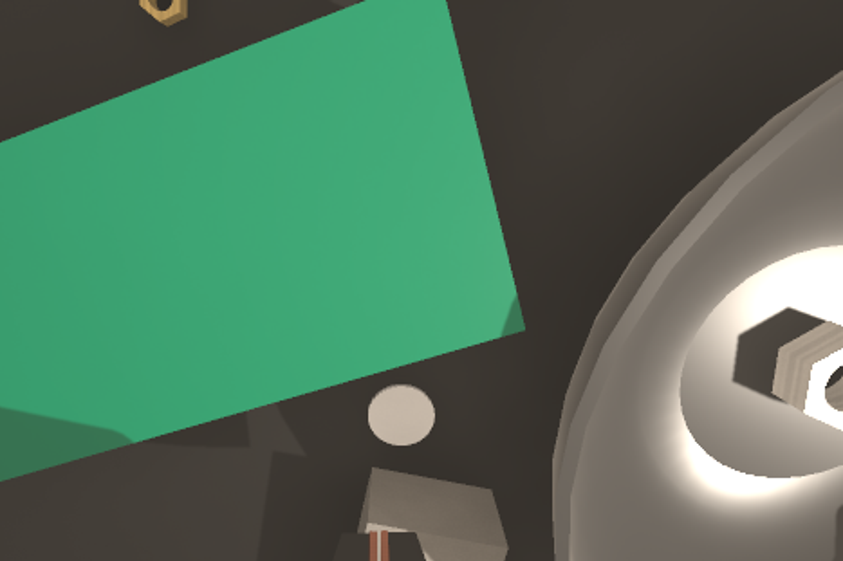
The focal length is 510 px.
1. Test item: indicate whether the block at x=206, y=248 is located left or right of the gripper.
Left.
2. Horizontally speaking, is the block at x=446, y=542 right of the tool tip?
Yes.
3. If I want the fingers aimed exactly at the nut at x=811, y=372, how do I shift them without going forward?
Right by 11.9 cm / up by 4.0 cm.
